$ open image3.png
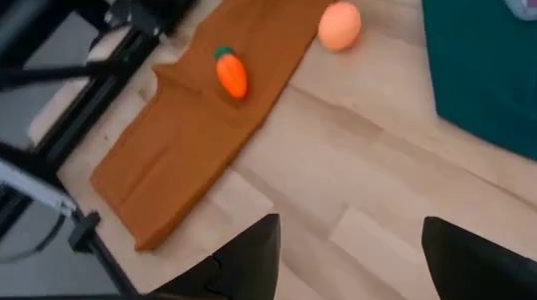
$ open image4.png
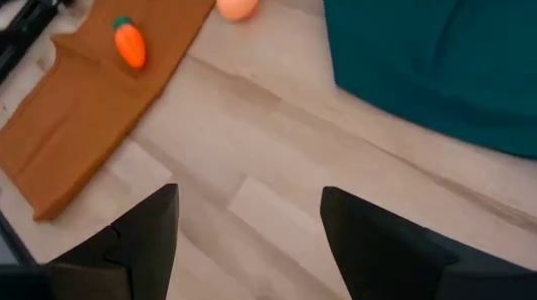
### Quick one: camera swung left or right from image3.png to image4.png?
right

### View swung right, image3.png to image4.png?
yes

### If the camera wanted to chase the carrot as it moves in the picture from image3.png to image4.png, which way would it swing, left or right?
left

